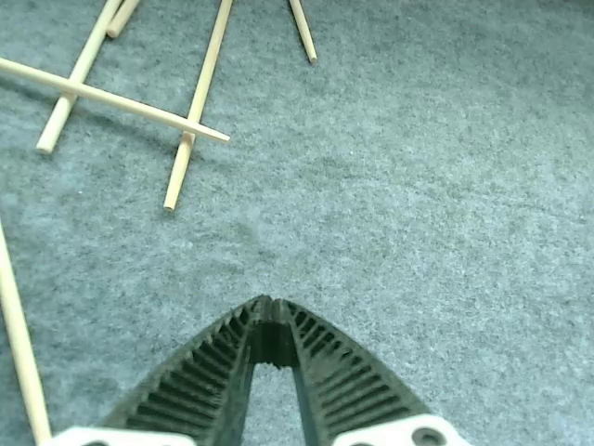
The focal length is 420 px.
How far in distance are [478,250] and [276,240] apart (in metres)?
0.107

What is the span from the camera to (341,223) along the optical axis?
0.205m

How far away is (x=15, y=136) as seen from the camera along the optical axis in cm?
18.5

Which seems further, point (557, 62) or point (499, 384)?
point (557, 62)

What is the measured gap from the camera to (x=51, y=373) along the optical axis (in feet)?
0.500

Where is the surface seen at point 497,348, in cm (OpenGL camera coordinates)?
(9.6, -6.1, -19.9)

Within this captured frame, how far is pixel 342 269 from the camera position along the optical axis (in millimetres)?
196

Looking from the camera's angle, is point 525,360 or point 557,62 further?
point 557,62

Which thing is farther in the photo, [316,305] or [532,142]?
[532,142]

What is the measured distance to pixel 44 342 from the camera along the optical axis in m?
0.156

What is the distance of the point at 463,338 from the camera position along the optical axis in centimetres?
19.6

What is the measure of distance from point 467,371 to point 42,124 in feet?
0.725

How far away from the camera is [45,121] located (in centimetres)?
19.1

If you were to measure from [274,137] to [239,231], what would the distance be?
5.6 centimetres

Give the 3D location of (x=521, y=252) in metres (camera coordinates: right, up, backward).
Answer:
(0.121, -0.017, -0.225)

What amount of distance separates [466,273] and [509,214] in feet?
0.158

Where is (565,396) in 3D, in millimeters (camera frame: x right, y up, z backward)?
(128, -83, -197)

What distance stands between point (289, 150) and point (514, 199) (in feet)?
0.427

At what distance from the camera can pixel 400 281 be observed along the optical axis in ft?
0.658

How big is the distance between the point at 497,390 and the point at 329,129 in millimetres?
150

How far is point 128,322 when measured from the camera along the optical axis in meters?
0.165
